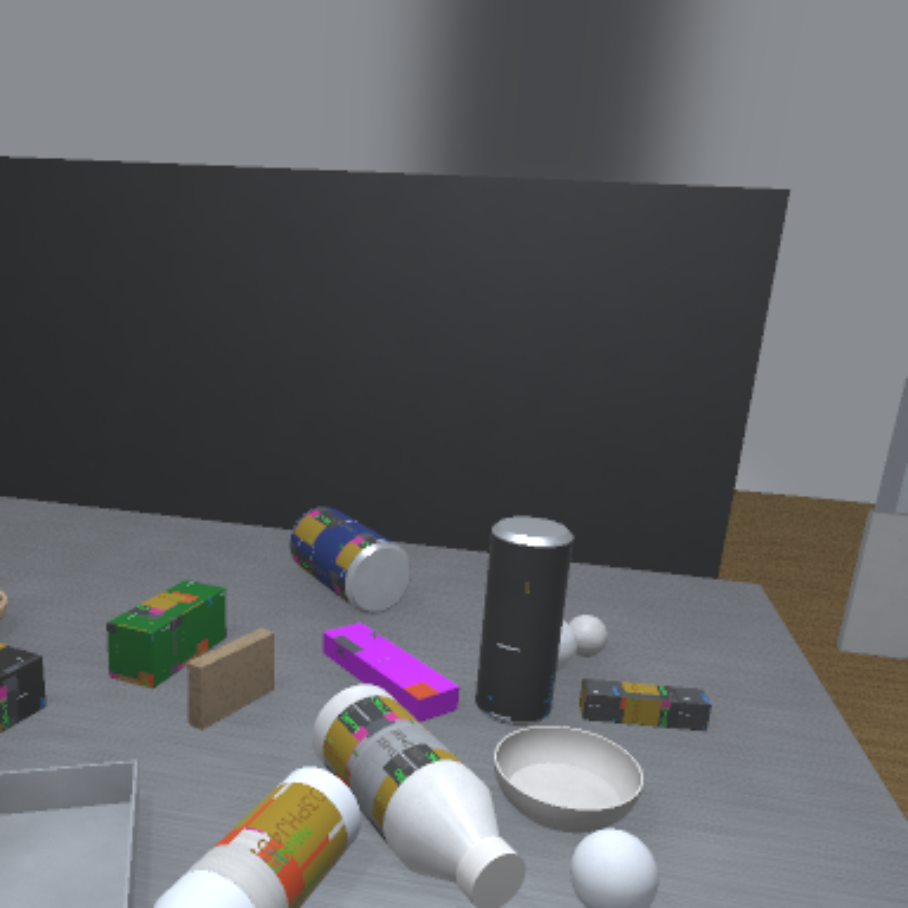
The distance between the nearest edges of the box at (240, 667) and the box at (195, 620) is 2 inches.
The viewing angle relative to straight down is 78°.
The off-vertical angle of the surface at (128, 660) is 0°.
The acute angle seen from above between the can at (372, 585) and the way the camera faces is 36°.
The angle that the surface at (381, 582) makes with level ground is 90°.
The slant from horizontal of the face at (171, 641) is 90°.
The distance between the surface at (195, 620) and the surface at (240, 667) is 3 inches.
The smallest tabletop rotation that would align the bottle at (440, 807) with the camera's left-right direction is 57°.
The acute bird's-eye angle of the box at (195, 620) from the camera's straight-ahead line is 16°.
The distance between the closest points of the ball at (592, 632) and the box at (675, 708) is 3 inches.
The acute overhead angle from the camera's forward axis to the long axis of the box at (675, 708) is 90°.
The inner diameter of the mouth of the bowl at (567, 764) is 3 inches.
